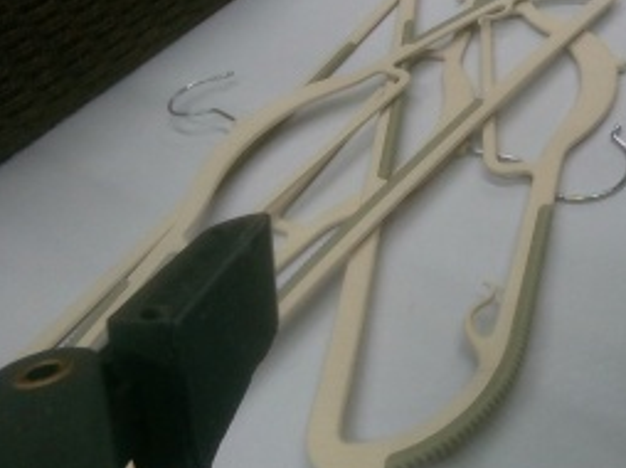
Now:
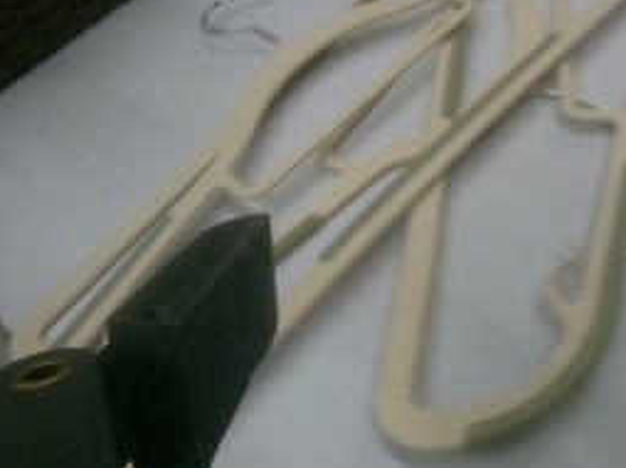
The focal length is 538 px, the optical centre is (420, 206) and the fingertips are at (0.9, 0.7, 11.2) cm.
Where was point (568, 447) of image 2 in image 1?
out of view
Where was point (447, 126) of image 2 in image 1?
[382, 184]
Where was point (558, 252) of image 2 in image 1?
[478, 292]
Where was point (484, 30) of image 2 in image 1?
[419, 100]
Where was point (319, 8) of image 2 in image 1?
[274, 89]
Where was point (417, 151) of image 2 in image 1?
[356, 208]
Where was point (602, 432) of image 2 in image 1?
[516, 456]
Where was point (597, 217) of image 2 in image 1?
[515, 259]
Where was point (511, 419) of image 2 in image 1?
[428, 447]
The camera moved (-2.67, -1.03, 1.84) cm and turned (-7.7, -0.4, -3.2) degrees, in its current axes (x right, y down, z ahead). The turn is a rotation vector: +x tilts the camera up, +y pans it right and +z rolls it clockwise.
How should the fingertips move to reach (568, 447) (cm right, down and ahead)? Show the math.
Match in image 1: out of view, so can't triangulate
Estimated depth ≈ 15.5 cm
Right of the camera = (x − centre x) × depth ÷ focal length = (568 − 420) × 15.5 ÷ 538 = 4.3 cm
Down from the camera = (y − centre y) × depth ÷ focal length = (447 − 206) × 15.5 ÷ 538 = 6.9 cm
Offset = (right, down, depth) − fingertips = (4.3, 6.9, 15.5) − (0.9, 0.7, 11.2) = (3.4, 6.2, 4.3) cm
If I closed now, would that point be between the fingertips? no
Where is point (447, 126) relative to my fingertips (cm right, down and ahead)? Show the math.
Match in image 1: (382, 184)
Lens distortion: small
With the camera's turn undone = (382, 184) rotated by (7.7, 0.4, 3.2) degrees = (389, 109)
Parallax in x = 389 − 447 = -58 px
Pixels from centre = 389 − 420 = -31 px
Depth = (focal length × move right − pixels from centre × move ahead) ÷ parallax = (538 × (-2.67) − (-31) × 1.84) ÷ (-58) = (-1436.46 − (-57.04)) ÷ (-58) = -1379.42 ÷ (-58) = 23.8 cm
Right of the camera = (x − centre x) × depth ÷ focal length = (447 − 420) × 23.8 ÷ 538 = 1.2 cm
Down from the camera = (y − centre y) × depth ÷ focal length = (126 − 206) × 23.8 ÷ 538 = -3.5 cm
Offset = (right, down, depth) − fingertips = (1.2, -3.5, 23.8) − (0.9, 0.7, 11.2) = (0.3, -4.2, 12.6) cm
If I closed now, would that point be between the fingertips? no
